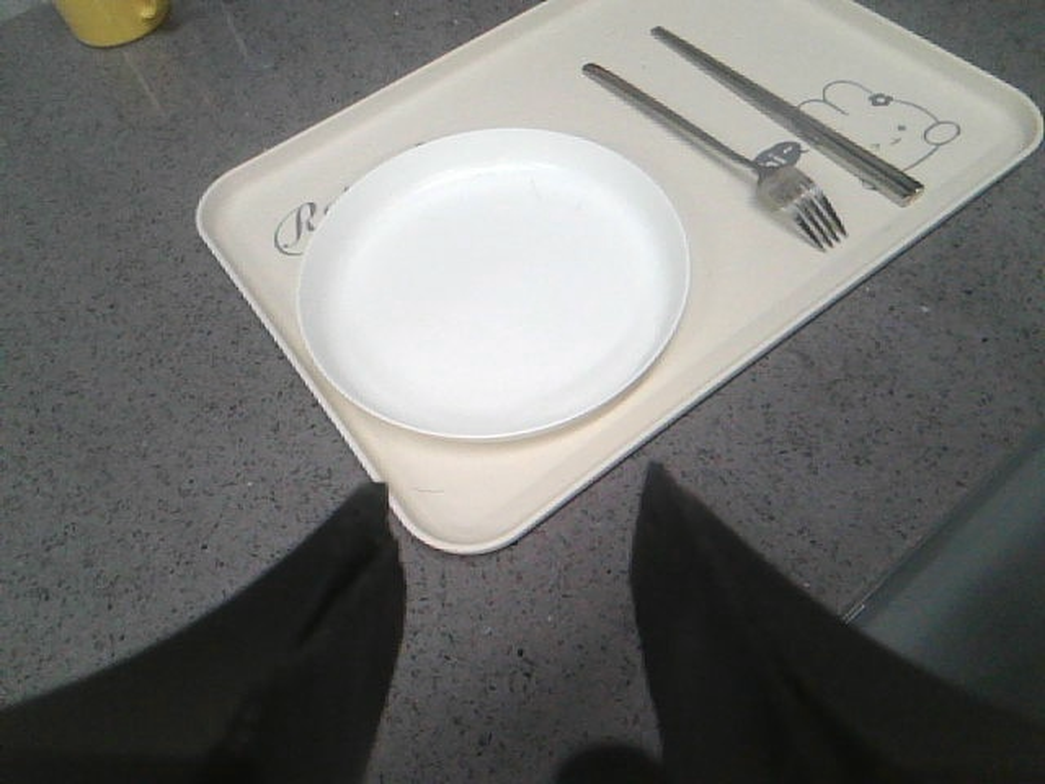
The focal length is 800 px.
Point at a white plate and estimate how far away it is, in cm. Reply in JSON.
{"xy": [495, 281], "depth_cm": 38.8}
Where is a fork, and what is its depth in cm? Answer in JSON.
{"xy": [786, 191], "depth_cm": 38.4}
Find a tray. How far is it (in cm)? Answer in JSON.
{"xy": [952, 126], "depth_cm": 41.7}
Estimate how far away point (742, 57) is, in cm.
46.5
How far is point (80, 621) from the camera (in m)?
0.32
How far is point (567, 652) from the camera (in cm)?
29.4
